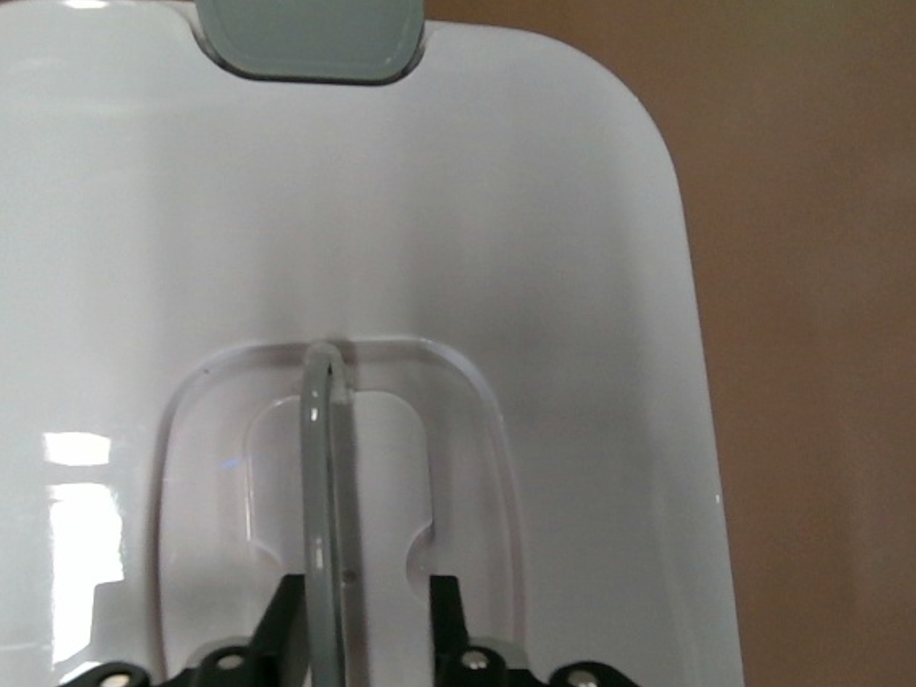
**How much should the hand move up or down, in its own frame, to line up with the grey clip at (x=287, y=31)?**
Up by 17.5 cm.

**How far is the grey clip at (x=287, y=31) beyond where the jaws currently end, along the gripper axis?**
6.2 cm.

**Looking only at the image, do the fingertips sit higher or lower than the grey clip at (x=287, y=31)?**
Lower.

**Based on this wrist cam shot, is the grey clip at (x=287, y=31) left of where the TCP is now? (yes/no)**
Yes.

